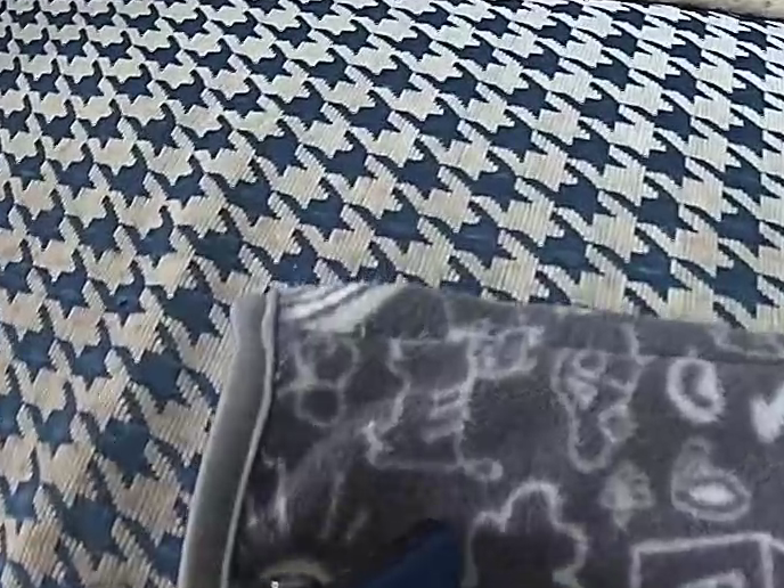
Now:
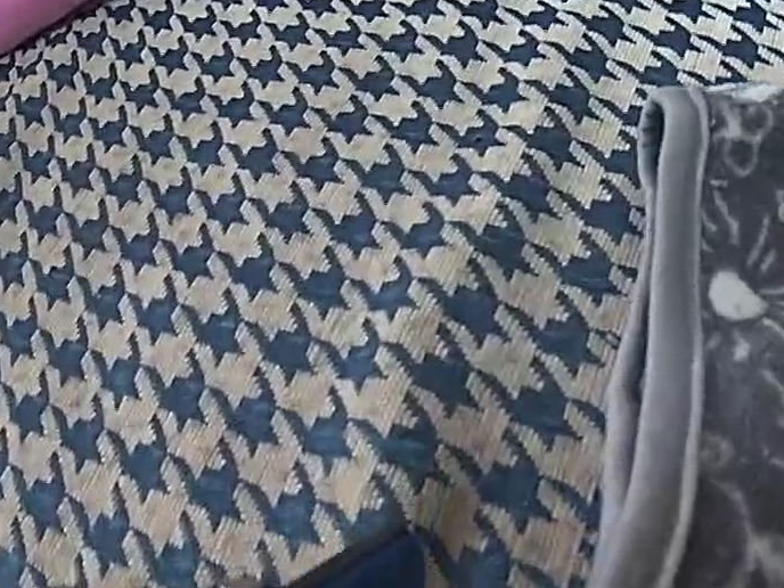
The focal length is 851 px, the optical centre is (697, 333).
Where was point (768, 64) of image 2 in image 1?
[447, 191]
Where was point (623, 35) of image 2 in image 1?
[295, 160]
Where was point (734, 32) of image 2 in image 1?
[416, 149]
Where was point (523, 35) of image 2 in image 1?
[192, 165]
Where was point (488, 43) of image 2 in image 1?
[156, 176]
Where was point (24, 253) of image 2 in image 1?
out of view
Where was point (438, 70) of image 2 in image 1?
[103, 211]
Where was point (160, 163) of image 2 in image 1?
out of view
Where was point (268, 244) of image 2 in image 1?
out of view
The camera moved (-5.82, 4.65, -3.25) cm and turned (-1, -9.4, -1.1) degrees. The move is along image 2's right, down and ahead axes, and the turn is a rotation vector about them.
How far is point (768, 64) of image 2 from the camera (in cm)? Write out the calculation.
In image 1: (447, 191)
Lens distortion: too large to triangulate
Depth by eye ≈ 28.8 cm
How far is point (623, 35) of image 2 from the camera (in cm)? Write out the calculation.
In image 1: (295, 160)
Lens distortion: too large to triangulate
Depth by eye ≈ 29.4 cm
